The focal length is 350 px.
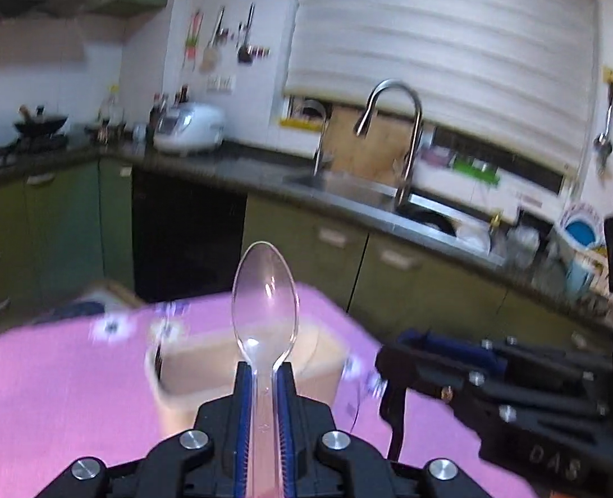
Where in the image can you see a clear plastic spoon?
(264, 303)

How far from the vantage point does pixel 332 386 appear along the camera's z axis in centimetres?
24.1

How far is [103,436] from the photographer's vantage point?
0.912 ft

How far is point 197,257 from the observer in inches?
49.65

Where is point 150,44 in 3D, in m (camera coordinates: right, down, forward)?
(-0.874, -1.263, 1.658)

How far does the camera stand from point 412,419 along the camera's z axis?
39.7 cm

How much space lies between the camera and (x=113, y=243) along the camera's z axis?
1.517 m

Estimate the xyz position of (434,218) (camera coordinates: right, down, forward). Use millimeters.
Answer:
(435, -109, 1115)

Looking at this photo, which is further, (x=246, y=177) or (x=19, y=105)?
(x=19, y=105)

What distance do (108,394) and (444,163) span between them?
1.369 meters

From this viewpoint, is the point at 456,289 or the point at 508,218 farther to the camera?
the point at 508,218

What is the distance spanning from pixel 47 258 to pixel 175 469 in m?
1.690

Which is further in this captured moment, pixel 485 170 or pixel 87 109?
pixel 87 109

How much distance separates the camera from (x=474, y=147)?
1296 mm

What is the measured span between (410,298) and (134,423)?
2.522 ft

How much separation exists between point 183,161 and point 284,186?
1.562ft

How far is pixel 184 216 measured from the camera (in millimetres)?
1231

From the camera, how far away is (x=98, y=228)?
1525 mm
